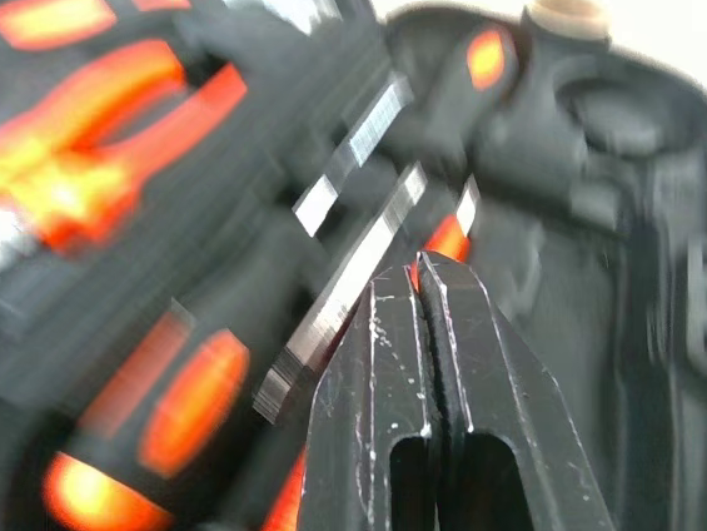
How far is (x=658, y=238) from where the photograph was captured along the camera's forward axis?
0.14m

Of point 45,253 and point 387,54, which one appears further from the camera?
point 387,54

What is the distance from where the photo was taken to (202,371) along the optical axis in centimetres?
11.2

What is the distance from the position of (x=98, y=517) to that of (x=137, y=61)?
148 mm

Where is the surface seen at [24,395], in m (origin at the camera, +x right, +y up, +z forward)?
(-0.068, -0.027, 0.103)

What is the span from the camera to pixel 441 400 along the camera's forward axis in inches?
2.44

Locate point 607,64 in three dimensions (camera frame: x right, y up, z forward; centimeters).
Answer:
(10.6, 8.4, 19.7)

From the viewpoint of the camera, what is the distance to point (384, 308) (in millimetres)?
73

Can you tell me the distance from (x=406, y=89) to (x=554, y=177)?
0.216ft

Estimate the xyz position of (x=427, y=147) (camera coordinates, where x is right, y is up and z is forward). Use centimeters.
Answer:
(2.5, 4.0, 16.4)

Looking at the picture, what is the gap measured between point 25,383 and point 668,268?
16.4cm

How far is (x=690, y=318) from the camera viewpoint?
0.12m

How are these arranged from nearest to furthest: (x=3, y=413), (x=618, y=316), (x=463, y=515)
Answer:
(x=463, y=515)
(x=3, y=413)
(x=618, y=316)

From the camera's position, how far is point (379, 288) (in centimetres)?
7.9

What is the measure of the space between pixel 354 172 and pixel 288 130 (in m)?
0.03

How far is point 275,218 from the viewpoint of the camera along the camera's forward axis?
142 mm

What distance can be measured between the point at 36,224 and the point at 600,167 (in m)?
0.17

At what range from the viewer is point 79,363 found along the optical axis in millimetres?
106

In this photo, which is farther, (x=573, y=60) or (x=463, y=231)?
(x=573, y=60)

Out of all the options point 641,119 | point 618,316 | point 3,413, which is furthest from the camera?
point 641,119

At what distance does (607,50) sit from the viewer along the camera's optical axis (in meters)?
0.20

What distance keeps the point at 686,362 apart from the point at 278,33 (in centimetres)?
17.8
